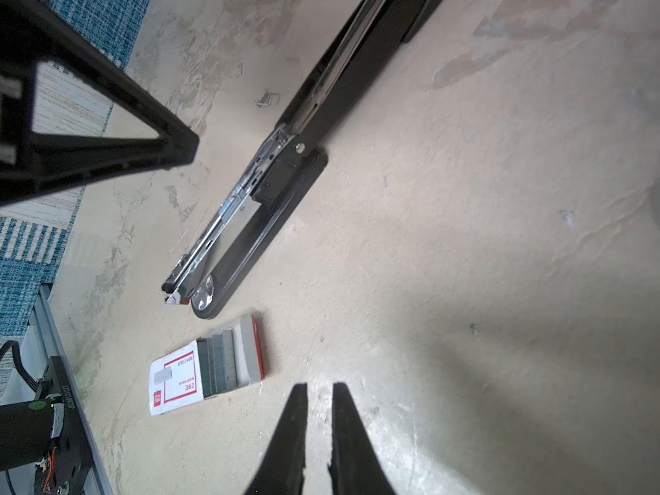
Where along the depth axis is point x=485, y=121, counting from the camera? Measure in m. 0.132
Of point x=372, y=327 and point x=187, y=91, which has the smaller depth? point x=372, y=327
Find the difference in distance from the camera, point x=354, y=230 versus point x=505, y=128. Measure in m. 0.033
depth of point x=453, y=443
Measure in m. 0.117
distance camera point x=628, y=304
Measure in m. 0.097
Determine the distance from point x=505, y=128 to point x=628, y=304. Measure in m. 0.077
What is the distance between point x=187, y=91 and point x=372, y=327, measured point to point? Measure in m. 0.326
